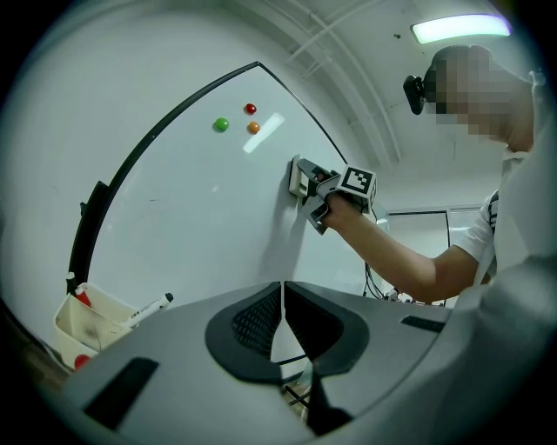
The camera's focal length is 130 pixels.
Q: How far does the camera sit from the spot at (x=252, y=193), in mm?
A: Maybe 280mm.
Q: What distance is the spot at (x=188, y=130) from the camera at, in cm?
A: About 19.3cm.
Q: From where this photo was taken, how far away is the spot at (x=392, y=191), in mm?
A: About 1910mm.
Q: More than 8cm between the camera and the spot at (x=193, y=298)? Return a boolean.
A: true
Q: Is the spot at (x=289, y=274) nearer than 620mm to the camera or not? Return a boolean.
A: true
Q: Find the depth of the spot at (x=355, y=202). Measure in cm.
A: Close to 25.1cm.
